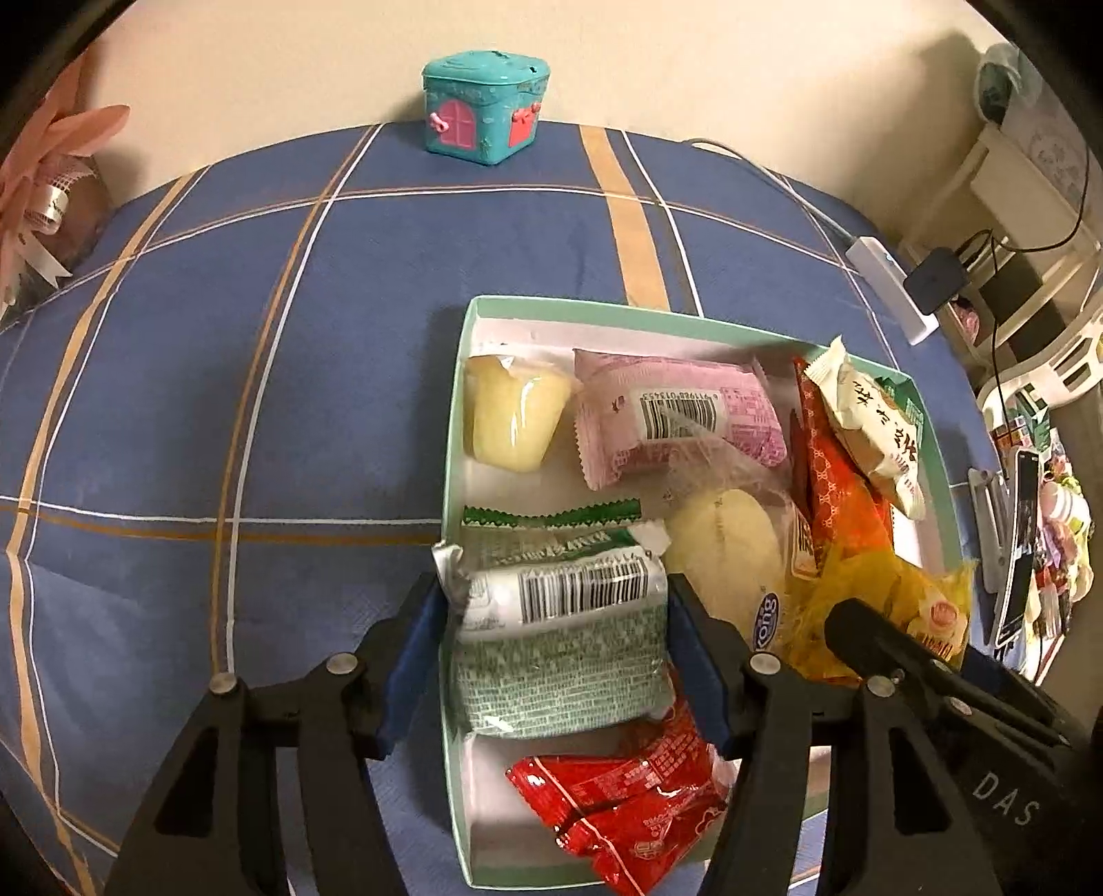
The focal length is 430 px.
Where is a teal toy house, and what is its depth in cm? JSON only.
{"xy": [487, 111], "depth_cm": 20.9}
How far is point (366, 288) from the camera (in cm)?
19.4
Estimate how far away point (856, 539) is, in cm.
11.8
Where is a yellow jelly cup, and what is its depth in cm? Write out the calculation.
Location: (511, 421)
Opposite edges: (506, 469), (523, 358)
Apparent size = sqrt((523 - 506)**2 + (469 - 358)**2) = 112 px
Physical size ~ 4.0 cm
Depth = focal length * physical size / apparent size = 430 * 4.0 / 112 = 15.4 cm
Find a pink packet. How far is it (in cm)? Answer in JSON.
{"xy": [683, 421], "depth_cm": 14.8}
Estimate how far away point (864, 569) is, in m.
0.11
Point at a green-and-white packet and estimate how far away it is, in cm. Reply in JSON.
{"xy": [559, 642], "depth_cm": 10.2}
